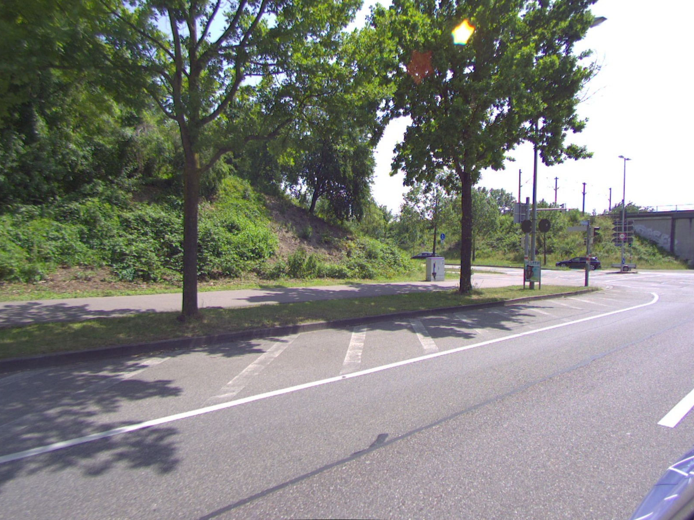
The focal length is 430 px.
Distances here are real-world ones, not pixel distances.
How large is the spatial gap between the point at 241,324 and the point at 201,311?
1.07m

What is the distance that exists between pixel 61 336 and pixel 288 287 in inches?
338

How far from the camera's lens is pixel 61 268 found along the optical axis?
12.7 m

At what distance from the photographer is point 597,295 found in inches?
670

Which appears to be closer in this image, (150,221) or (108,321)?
(108,321)

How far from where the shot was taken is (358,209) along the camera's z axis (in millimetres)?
25701

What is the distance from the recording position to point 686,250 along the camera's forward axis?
2190 inches

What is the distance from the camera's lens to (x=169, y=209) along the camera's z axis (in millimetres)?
17614

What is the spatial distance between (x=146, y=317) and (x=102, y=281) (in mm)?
5277

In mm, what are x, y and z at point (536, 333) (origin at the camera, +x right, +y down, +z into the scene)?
(3733, 1387, 8617)

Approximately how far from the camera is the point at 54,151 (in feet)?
56.6

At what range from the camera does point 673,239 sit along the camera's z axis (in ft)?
186

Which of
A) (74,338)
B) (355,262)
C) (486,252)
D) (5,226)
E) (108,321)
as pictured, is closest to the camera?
(74,338)

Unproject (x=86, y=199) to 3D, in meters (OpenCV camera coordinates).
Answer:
(-9.87, -2.19, 16.04)

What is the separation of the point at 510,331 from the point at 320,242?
592 inches

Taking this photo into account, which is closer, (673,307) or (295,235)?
(673,307)

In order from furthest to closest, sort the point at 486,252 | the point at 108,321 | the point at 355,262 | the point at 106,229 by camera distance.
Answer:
the point at 486,252
the point at 355,262
the point at 106,229
the point at 108,321

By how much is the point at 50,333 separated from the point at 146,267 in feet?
21.7

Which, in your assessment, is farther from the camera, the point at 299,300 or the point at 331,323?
the point at 299,300

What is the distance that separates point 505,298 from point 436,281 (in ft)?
19.9

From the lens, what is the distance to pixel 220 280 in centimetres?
1529

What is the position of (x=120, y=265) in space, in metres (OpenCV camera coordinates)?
(-7.20, 0.19, 13.51)

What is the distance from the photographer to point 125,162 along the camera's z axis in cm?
1790
